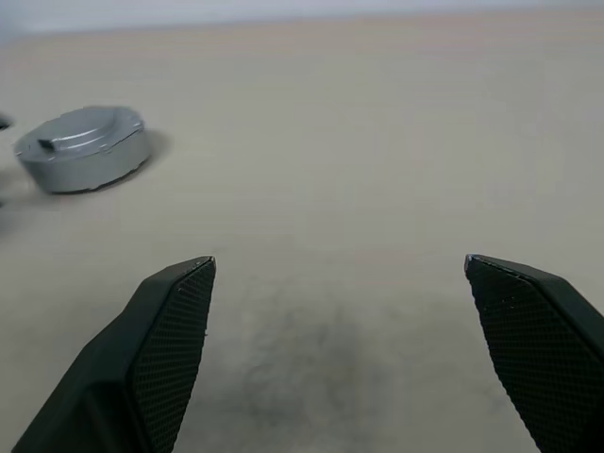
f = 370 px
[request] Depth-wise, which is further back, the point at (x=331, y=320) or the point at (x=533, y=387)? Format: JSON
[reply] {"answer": "point at (x=331, y=320)"}
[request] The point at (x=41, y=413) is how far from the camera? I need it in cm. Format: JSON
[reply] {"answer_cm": 5.5}
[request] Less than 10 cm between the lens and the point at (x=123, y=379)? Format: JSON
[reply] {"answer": true}
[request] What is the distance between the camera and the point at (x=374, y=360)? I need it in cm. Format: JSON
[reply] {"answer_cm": 14.2}
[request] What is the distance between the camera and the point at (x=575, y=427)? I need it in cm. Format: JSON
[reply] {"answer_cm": 6.3}
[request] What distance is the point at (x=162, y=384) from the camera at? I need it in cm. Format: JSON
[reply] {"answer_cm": 6.7}
